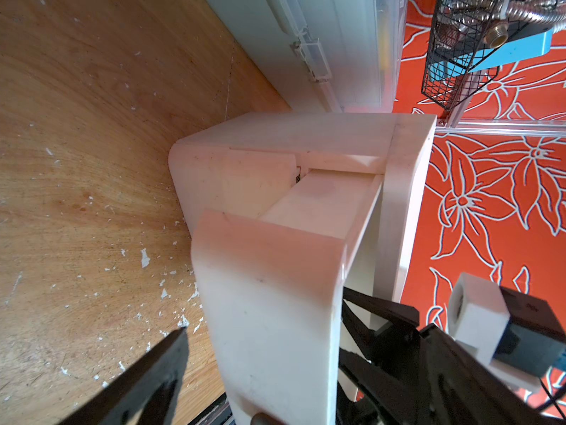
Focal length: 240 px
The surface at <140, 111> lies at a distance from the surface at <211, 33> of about 140 mm.
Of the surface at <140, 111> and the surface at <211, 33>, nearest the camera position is the surface at <140, 111>.
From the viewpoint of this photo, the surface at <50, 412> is 216 mm away.
